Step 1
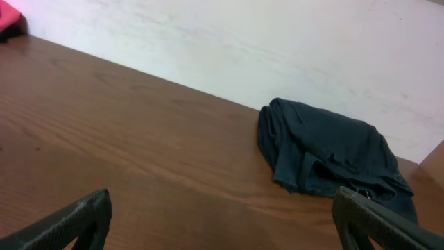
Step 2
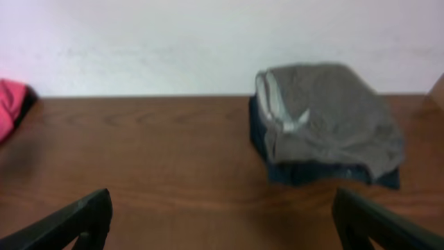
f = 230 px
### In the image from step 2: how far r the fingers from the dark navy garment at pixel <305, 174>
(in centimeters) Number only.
36.5

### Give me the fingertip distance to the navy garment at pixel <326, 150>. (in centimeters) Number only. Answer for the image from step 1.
32.6

